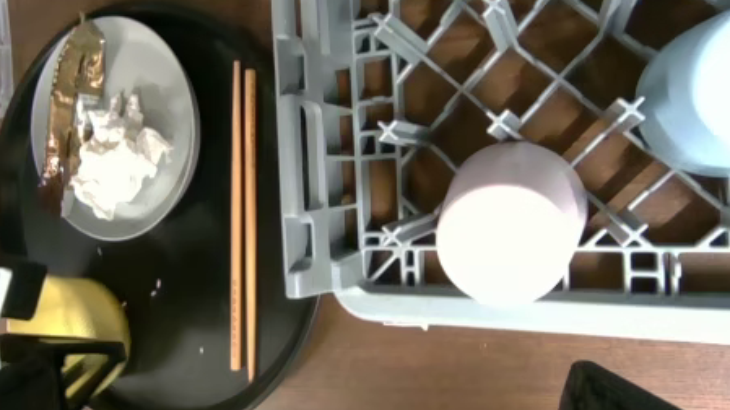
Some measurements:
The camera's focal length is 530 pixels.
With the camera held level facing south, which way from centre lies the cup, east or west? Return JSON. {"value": "west"}
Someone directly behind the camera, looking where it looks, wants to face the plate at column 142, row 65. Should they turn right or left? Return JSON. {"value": "left"}
